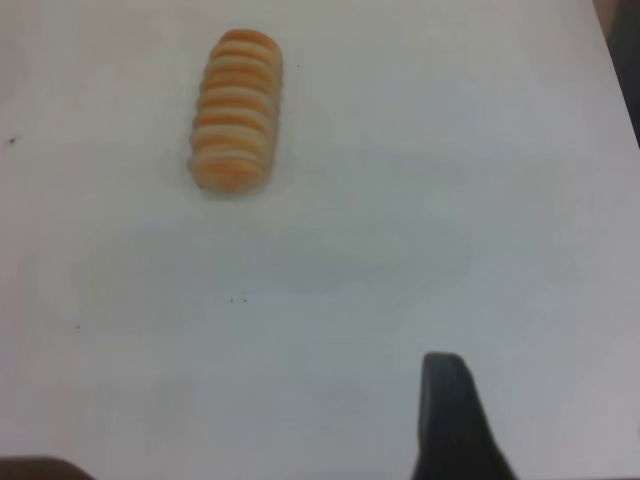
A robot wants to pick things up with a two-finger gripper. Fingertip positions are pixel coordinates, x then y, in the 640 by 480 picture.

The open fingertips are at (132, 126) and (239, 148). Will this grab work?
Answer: No

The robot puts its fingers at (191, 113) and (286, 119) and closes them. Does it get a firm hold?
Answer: Yes

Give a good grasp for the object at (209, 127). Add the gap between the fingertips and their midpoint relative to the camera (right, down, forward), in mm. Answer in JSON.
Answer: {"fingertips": [[186, 112], [291, 121]], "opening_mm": 85, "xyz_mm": [-61, -104, 493]}

